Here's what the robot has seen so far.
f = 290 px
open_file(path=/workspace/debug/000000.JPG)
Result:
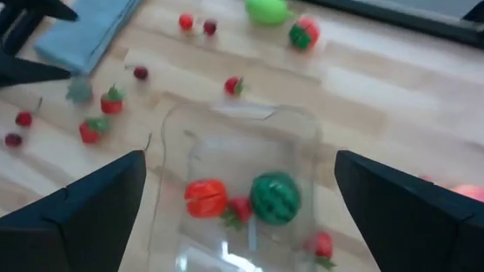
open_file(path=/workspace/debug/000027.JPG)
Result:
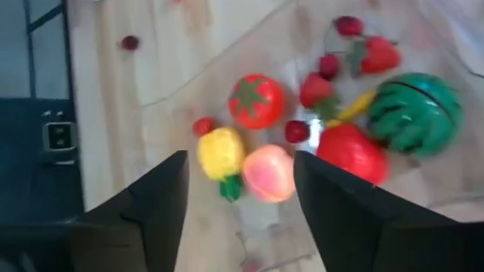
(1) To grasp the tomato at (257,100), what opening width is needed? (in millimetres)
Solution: Best guess: 51 millimeters.
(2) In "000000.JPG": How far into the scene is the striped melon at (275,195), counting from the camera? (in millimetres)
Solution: Depth: 318 millimeters.
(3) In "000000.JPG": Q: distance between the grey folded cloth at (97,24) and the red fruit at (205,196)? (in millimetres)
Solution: They're about 363 millimeters apart.
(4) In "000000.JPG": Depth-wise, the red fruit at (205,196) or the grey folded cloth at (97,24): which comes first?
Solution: It's the red fruit.
